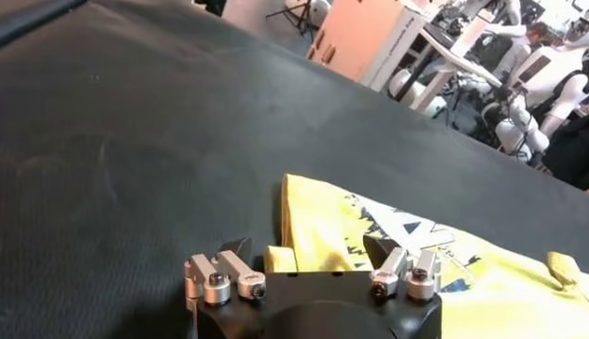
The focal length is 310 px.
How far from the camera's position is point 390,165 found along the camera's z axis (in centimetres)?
40.8

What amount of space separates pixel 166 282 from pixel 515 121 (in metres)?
1.992

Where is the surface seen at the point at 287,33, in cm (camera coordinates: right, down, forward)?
(-6.5, -136.2, 306.5)

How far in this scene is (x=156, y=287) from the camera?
18.0cm

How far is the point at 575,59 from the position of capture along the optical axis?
170.4 cm

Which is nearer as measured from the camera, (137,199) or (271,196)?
(137,199)

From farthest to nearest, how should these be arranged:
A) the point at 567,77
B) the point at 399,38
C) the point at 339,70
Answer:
the point at 567,77 > the point at 339,70 > the point at 399,38

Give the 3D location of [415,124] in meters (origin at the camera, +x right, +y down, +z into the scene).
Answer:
(0.220, -0.081, 0.553)

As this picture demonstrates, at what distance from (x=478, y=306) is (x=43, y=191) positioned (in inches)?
13.05

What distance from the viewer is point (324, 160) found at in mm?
349

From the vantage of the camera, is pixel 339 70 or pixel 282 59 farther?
pixel 339 70

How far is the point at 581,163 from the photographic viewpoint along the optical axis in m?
2.560

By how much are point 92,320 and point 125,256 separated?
3.8 centimetres

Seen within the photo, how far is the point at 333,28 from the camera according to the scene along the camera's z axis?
5.105ft

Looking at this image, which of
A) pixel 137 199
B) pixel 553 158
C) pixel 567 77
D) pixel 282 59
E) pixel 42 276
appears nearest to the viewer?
pixel 42 276

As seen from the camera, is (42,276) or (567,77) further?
(567,77)

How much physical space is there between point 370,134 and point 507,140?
77.48 inches

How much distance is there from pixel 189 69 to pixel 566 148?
3471 millimetres

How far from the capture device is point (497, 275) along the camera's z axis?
31.0cm

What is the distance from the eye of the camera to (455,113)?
144.22 inches

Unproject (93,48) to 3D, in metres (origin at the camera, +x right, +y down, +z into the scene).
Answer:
(-0.198, -0.120, 0.302)

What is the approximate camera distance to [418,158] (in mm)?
462

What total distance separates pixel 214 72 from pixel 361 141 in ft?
0.688
